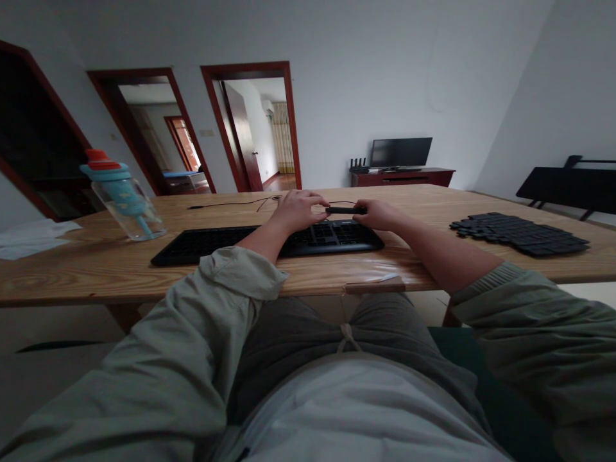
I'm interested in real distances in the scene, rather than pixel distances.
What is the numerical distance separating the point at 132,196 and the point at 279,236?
35.6 centimetres

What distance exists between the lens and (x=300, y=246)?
378 millimetres

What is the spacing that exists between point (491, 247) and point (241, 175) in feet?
9.760

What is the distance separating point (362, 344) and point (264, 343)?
0.204m

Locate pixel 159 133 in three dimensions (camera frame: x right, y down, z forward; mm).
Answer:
(-4042, -3505, 5379)

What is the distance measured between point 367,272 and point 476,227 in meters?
0.308

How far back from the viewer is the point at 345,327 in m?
0.453

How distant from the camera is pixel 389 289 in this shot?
28.5 centimetres

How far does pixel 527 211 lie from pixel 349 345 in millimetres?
632

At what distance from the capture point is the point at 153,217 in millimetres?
456

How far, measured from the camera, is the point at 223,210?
25.86 inches

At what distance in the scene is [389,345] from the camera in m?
0.395

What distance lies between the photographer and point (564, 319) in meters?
0.176

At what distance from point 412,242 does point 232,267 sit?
0.869 feet

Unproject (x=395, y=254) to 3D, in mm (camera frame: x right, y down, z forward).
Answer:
(158, 55, 354)

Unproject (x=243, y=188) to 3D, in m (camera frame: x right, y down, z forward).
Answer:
(-0.933, -0.822, 2.871)

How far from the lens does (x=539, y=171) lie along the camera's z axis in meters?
1.882

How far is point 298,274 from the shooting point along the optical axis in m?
0.307
